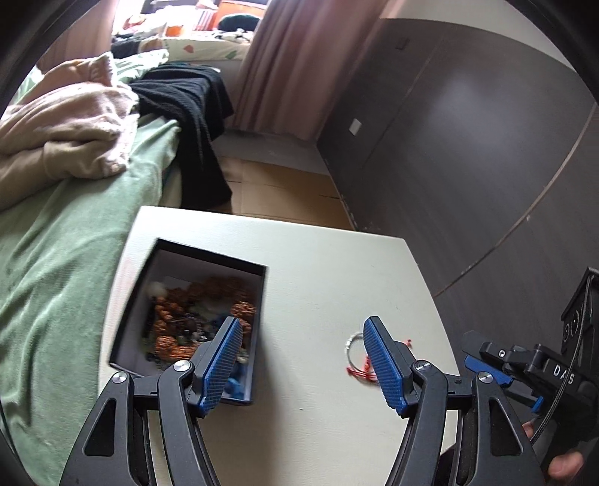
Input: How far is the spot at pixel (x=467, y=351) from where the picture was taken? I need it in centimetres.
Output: The distance from the camera to the spot at pixel (x=467, y=351) is 12.7 centimetres.
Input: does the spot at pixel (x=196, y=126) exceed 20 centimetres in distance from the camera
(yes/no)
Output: yes
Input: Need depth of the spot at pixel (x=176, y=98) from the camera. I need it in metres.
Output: The spot at pixel (x=176, y=98) lies at roughly 0.429 metres from the camera.
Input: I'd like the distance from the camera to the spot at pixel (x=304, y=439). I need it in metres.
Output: The camera is separated from the spot at pixel (x=304, y=439) by 0.164 metres.
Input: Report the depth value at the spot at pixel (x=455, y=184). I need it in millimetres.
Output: The spot at pixel (x=455, y=184) appears at a camera distance of 608 millimetres.
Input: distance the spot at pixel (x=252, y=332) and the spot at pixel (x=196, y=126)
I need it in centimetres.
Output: The distance from the spot at pixel (x=252, y=332) to the spot at pixel (x=196, y=126) is 60.9 centimetres.
